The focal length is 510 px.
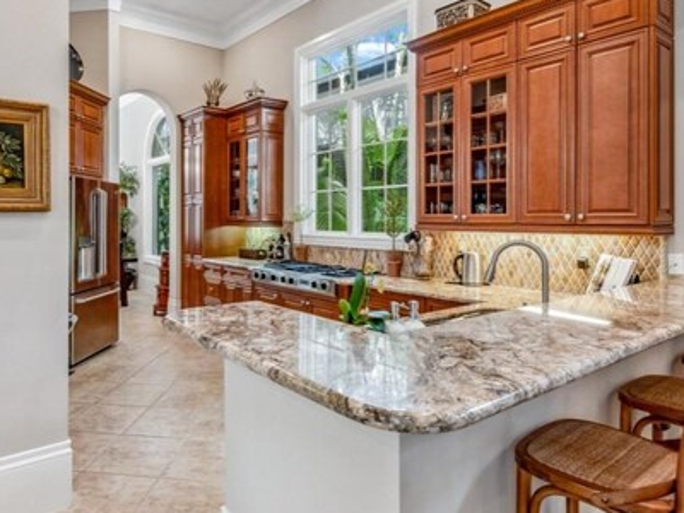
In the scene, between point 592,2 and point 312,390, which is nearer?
point 312,390

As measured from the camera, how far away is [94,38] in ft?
17.7

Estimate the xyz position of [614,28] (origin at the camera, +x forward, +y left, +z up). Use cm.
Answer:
(285, -146, 125)

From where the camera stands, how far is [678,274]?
3.05 meters

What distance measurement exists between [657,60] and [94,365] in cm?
476

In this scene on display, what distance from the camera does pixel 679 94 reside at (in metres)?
2.99

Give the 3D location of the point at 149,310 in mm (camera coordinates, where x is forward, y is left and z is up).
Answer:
(7320, 2878, -788)

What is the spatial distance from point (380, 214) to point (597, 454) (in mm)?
3487

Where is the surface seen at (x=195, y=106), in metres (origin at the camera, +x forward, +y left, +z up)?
(6.46, 1.97, 2.01)

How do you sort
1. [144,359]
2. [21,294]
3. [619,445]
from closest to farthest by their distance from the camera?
[619,445], [21,294], [144,359]

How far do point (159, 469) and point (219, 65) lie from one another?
5450 millimetres

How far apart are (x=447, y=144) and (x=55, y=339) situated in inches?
111

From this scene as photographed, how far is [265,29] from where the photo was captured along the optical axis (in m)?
5.89

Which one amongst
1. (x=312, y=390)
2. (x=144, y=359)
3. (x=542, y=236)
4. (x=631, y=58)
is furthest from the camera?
(x=144, y=359)

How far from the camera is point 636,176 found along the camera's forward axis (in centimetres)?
284

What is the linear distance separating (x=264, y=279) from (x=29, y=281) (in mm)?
2740

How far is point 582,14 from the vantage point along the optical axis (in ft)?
9.69

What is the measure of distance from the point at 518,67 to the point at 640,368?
191 centimetres

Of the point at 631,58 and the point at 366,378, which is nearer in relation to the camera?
the point at 366,378

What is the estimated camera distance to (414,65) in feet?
13.7

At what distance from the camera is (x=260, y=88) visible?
19.7ft

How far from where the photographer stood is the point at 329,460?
56.2 inches

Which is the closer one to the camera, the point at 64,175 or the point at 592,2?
the point at 64,175
